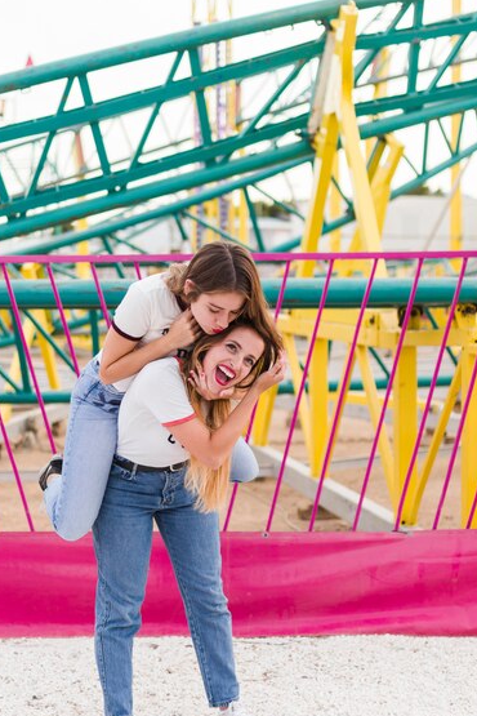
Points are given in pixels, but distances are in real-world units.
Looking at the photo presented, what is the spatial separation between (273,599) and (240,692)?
64 centimetres

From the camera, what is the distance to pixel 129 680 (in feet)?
8.78

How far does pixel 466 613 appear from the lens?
12.6 ft

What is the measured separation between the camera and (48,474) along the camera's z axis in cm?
281

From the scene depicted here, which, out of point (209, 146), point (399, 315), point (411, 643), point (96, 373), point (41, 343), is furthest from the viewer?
point (41, 343)

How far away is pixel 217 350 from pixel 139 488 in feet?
1.55

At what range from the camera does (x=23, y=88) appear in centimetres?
626

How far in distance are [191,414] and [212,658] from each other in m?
0.82

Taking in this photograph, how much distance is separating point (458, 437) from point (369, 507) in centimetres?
151

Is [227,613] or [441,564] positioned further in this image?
[441,564]

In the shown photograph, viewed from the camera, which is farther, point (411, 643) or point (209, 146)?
point (209, 146)

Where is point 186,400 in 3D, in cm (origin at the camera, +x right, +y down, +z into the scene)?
(-13, 11, 243)

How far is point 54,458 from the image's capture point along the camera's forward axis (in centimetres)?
282

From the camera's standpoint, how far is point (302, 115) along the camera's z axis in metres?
7.61

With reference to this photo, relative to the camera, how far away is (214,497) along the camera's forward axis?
2.65 metres

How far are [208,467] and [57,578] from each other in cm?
146

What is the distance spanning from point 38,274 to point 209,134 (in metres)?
2.62

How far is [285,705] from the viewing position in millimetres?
3127

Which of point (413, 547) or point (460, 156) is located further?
point (460, 156)

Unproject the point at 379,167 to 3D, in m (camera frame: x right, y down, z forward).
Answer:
(1.27, -1.72, 8.56)

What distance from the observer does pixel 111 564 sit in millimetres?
2636

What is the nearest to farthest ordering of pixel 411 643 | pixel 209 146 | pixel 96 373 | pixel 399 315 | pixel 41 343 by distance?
pixel 96 373 < pixel 411 643 < pixel 399 315 < pixel 209 146 < pixel 41 343

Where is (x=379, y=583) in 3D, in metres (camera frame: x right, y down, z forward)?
(0.58, 0.93, 3.87)
